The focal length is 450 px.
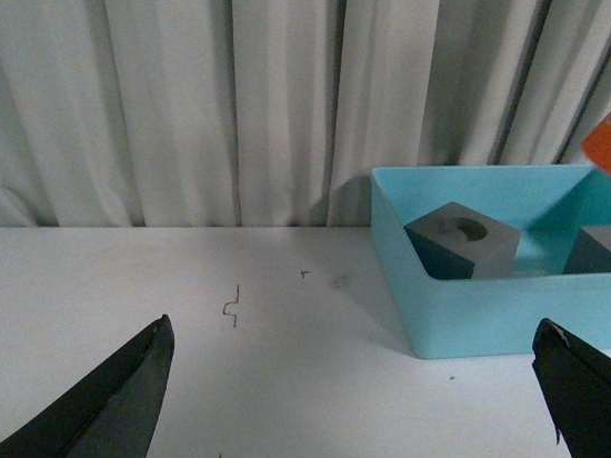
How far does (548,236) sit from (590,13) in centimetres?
28.8

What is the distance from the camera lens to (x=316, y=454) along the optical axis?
34.5 centimetres

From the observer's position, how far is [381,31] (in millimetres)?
468

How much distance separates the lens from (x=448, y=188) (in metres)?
0.584

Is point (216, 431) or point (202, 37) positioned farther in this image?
point (202, 37)

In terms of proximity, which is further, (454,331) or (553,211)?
(553,211)

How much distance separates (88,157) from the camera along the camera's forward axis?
0.547 m

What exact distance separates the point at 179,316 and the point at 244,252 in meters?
0.131

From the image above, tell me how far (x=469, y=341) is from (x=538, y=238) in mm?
283

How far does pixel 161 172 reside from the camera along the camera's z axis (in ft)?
1.868

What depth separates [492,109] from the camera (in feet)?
1.767

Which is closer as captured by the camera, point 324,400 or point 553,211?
point 324,400

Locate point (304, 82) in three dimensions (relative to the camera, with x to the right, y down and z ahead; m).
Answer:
(-0.001, -0.168, 0.509)

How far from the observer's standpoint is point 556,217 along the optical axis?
0.623 meters

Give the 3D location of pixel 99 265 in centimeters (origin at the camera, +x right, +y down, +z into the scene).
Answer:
(-25.5, 4.5, 54.7)

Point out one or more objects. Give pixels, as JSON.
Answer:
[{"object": "box", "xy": [482, 312]}]

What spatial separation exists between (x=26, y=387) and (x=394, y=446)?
1.076 ft

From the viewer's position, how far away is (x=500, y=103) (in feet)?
1.761
